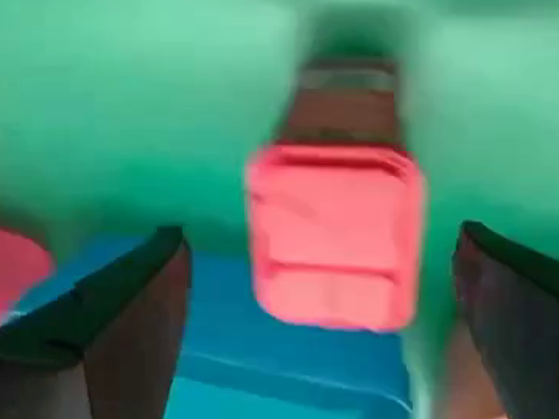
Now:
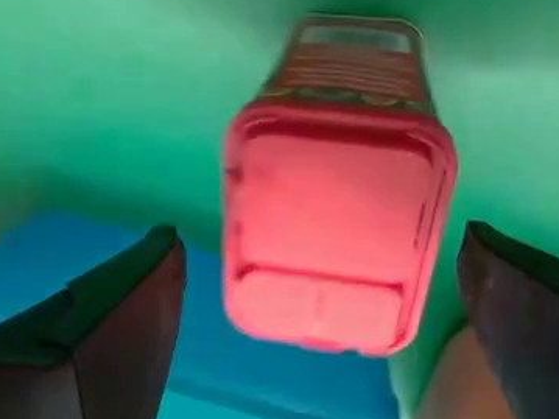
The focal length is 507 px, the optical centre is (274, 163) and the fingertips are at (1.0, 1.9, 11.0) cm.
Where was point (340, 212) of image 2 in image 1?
[341, 216]
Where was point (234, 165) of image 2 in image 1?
[256, 190]
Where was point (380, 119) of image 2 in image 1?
[363, 149]
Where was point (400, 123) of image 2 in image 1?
[378, 152]
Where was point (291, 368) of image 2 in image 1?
[316, 346]
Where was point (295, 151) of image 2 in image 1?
[301, 177]
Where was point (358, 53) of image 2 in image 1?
[349, 94]
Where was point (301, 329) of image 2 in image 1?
[320, 313]
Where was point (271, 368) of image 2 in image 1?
[298, 348]
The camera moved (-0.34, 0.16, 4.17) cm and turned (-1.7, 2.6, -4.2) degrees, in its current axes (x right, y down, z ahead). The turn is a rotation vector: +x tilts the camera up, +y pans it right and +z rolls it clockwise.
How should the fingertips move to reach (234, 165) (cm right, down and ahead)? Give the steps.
Match in image 1: (256, 190)
Lens distortion: small
Without the rotation = (256, 190) rotated by (1.7, -2.6, 4.2) degrees = (232, 173)
Disparity in y = 173 - 165 = 8 px, too small to triangulate
Depth ≈ 11.0 cm
Right of the camera = (x - centre x) × depth / focal length = (234 - 274) × 11.0 / 507 = -0.9 cm
Down from the camera = (y - centre y) × depth / focal length = (165 - 163) × 11.0 / 507 = 0.0 cm
From the fingertips = (right, down, depth) - fingertips = (-0.9, 0.0, 11.0) - (1.0, 1.9, 11.0) = (-1.9, -1.9, 0.0) cm
Between the fingers? maybe
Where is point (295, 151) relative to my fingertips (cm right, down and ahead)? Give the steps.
Match in image 1: (301, 177)
Lens distortion: small
Without the rotation = (301, 177) rotated by (1.7, -2.6, 4.2) degrees = (277, 163)
Disparity in x = 277 - 295 = -18 px
Pixels from centre = 277 - 274 = 3 px
Depth = (focal length × move right - pixels from centre × move ahead) / disparity = (507 × (-0.34) - 3 × 4.17) / (-18) = (-172.38 - 12.51) / (-18) = -184.89 / (-18) = 10.3 cm
Right of the camera = (x - centre x) × depth / focal length = (295 - 274) × 10.3 / 507 = 0.4 cm
Down from the camera = (y - centre y) × depth / focal length = (151 - 163) × 10.3 / 507 = -0.2 cm
From the fingertips = (right, down, depth) - fingertips = (0.4, -0.2, 10.3) - (1.0, 1.9, 11.0) = (-0.6, -2.1, -0.7) cm
Between the fingers? no
